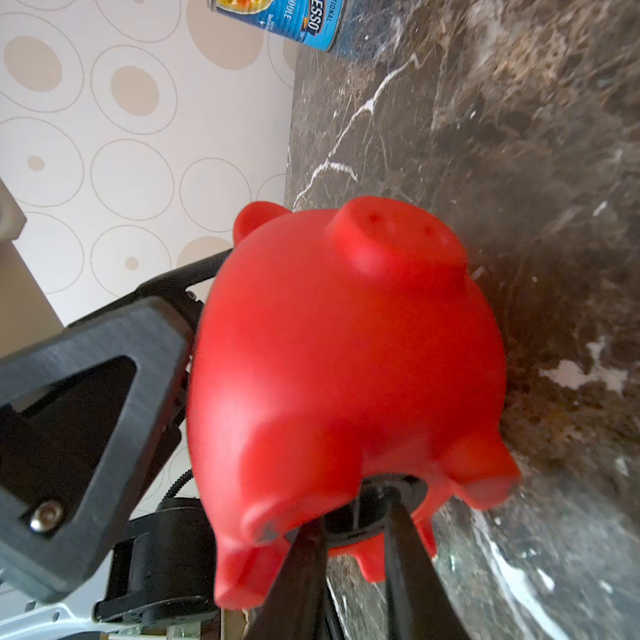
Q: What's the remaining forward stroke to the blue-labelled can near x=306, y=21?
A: 335 millimeters
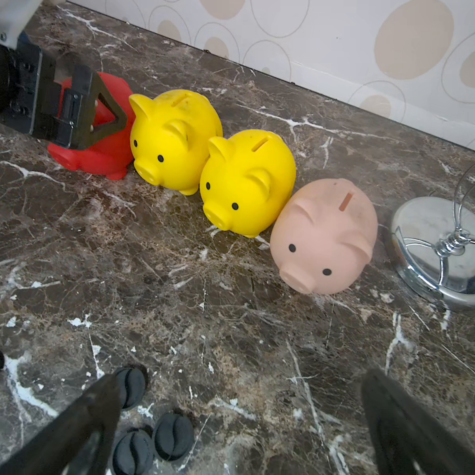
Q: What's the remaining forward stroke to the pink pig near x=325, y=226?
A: 150 millimeters
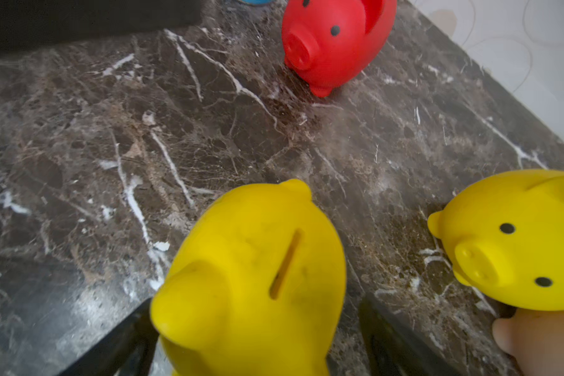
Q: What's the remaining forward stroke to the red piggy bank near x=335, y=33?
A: 161 millimeters
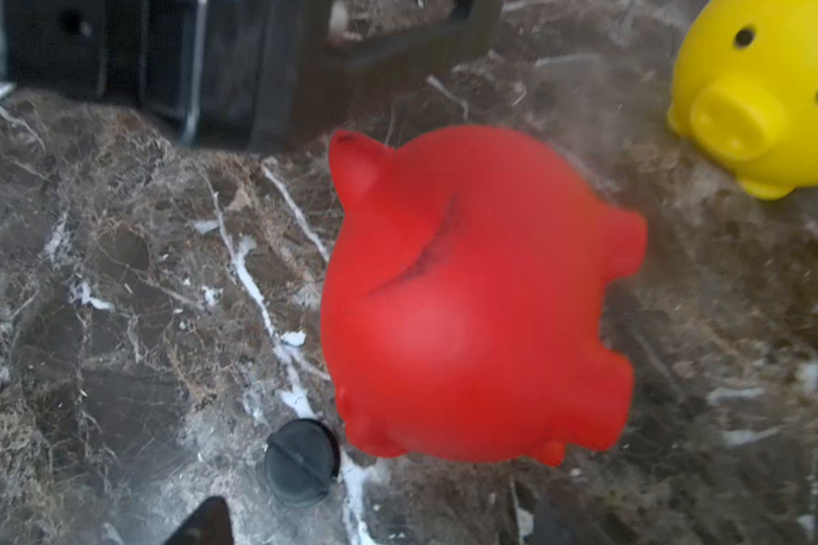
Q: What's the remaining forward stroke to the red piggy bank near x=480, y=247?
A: 50 millimeters
